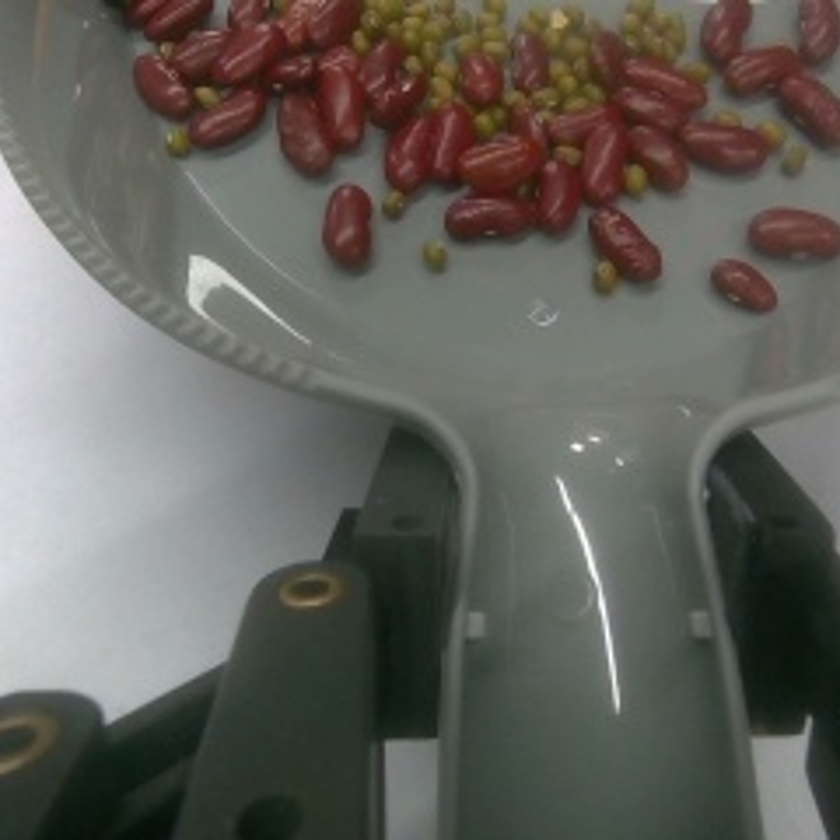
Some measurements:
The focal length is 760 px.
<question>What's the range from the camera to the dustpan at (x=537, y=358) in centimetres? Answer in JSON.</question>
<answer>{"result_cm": 11.3}</answer>
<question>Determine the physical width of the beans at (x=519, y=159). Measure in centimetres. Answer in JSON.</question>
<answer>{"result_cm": 1.3}</answer>
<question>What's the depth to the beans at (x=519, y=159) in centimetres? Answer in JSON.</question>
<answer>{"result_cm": 12.4}</answer>
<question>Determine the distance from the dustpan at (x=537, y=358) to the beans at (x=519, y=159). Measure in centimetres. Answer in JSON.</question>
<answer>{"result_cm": 3.5}</answer>
